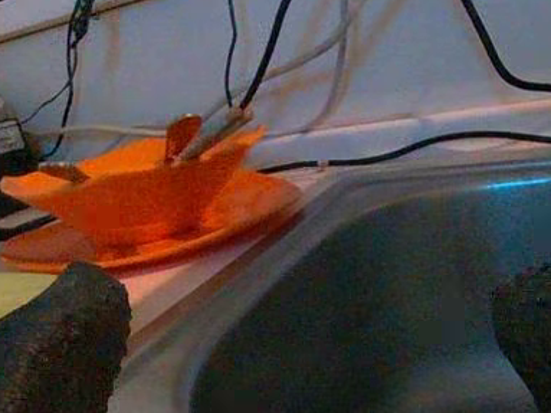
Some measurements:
* **pixel column 390, row 248 camera distance:** 15.7 inches
* **distance camera to pixel column 423, row 28:** 18.5 inches
* **pixel column 157, row 9 depth:** 22.4 inches
* **pixel column 335, row 279 camera distance:** 14.0 inches
* **pixel column 261, row 271 camera distance:** 12.5 inches
* **pixel column 94, row 88 camera distance:** 25.1 inches
* **depth reading for pixel column 89, row 295:** 3.5 inches
* **dist pixel column 89, row 295 to pixel column 94, row 88:** 23.3 inches
